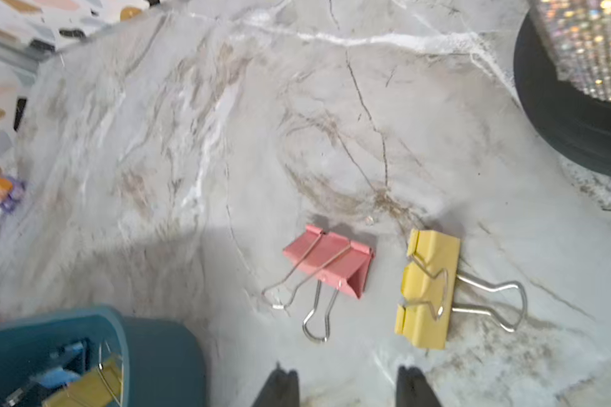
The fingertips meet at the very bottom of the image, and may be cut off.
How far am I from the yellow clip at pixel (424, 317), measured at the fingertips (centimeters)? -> 11.0 centimeters
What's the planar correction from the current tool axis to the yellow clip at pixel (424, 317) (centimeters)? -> 3.5 centimeters to the right; 6.6 centimeters down
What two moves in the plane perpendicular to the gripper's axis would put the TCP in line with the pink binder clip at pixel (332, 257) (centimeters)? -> 1.0 centimeters to the left; 6.9 centimeters down
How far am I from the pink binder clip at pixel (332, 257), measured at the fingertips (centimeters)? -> 14.3 centimeters
